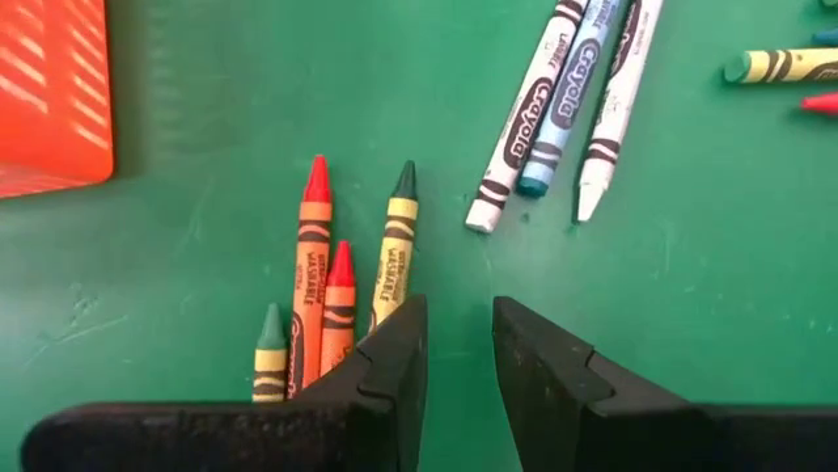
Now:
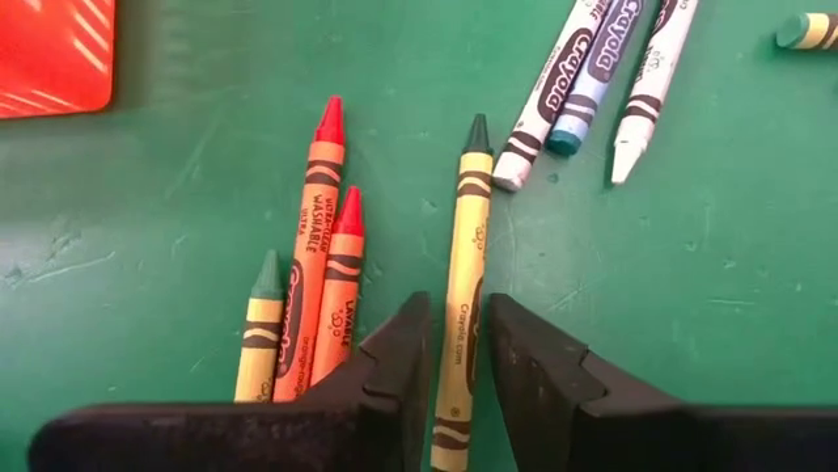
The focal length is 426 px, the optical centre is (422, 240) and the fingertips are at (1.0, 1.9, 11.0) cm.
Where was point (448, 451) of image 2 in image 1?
out of view
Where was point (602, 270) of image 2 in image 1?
[575, 302]
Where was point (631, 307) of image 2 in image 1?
[602, 334]
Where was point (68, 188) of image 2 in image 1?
[80, 255]
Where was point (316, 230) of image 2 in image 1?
[311, 284]
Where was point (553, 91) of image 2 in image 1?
[517, 139]
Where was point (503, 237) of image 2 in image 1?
[482, 278]
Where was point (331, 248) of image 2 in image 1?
[327, 300]
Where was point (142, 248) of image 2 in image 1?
[153, 308]
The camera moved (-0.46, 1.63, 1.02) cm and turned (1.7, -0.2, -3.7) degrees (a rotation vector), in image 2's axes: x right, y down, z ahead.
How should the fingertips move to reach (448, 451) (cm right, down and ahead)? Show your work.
Match in image 1: out of view, so can't triangulate
Depth by eye ≈ 9.9 cm
Right of the camera = (x - centre x) × depth / focal length = (448 - 422) × 9.9 / 426 = 0.6 cm
Down from the camera = (y - centre y) × depth / focal length = (451 - 240) × 9.9 / 426 = 4.9 cm
From the fingertips = (right, down, depth) - fingertips = (0.6, 4.9, 9.9) - (1.0, 1.9, 11.0) = (-0.4, 3.0, -1.1) cm
If I closed now, would that point be between the fingertips? no
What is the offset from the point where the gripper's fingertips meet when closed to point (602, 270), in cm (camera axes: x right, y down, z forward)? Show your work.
Match in image 1: (575, 302)
Lens distortion: small
With the camera's turn undone = (575, 302) rotated by (-1.7, 0.2, 3.7) degrees = (573, 325)
Parallax in y = 325 - 270 = 55 px
Pixels from centre = 325 - 240 = 85 px
Depth = (focal length × move down - pixels from centre × move ahead) / parallax = (426 × 1.63 - 85 × 1.02) / 55 = (694.38 - 86.7) / 55 = 607.68 / 55 = 11.0 cm
Right of the camera = (x - centre x) × depth / focal length = (602 - 422) × 11.0 / 426 = 4.6 cm
Down from the camera = (y - centre y) × depth / focal length = (270 - 240) × 11.0 / 426 = 0.8 cm
From the fingertips = (right, down, depth) - fingertips = (4.6, 0.8, 11.0) - (1.0, 1.9, 11.0) = (3.6, -1.1, 0.0) cm
If I closed now, would that point be between the fingertips? maybe
